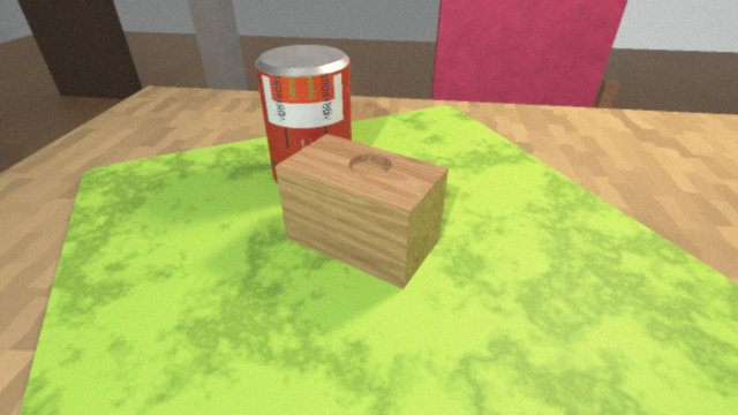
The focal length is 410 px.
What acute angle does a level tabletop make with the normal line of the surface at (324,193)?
approximately 0 deg
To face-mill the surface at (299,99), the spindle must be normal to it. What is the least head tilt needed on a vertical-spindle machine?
approximately 90 deg
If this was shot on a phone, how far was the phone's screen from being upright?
approximately 36 deg
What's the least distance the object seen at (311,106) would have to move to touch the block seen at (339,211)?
approximately 10mm
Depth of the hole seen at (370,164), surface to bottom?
approximately 6mm
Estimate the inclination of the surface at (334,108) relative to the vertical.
approximately 0 deg
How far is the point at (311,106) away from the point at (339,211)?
approximately 94mm
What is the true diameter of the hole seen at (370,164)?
approximately 29mm
